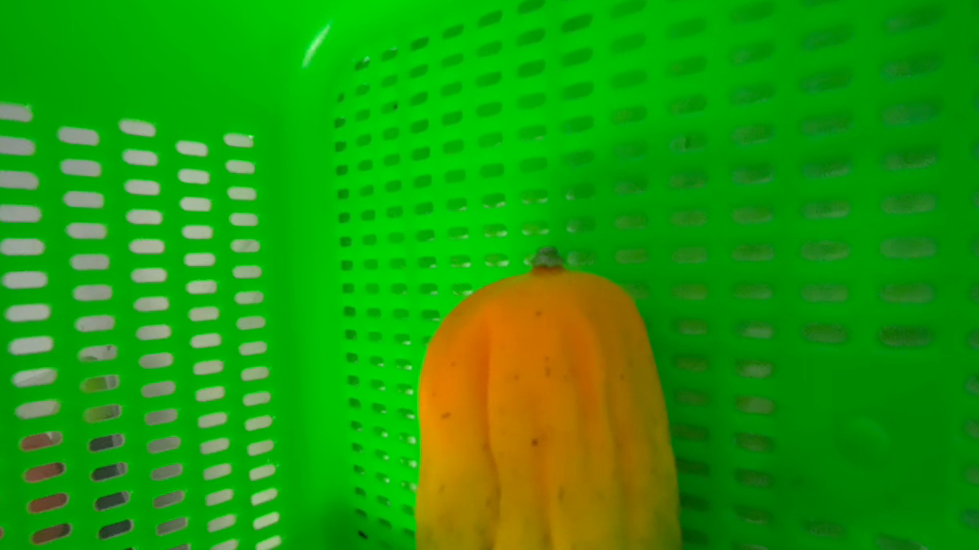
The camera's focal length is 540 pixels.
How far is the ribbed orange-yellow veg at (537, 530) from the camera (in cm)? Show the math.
Real size ≈ 4.4 cm
Edges: (416, 541), (679, 518)
Size in pixels = sqrt((679 - 416)^2 + (541 - 518)^2) = 264 px
Depth = focal length * real size / size in pixels = 540 * 4.4 / 264 = 9.0 cm
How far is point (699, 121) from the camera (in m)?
0.10
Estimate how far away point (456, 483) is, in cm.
8.7
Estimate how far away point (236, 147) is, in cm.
15.7
